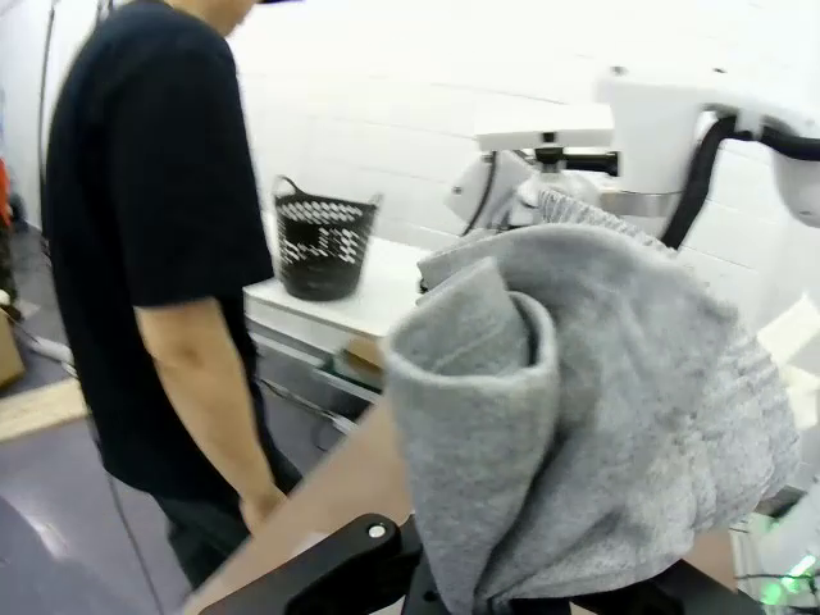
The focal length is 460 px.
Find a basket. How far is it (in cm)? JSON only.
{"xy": [323, 229], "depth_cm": 92.8}
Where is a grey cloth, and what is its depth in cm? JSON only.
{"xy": [519, 432], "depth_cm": 7.0}
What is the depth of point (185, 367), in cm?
38.5
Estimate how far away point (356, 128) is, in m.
1.869
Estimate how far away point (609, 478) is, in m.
0.071
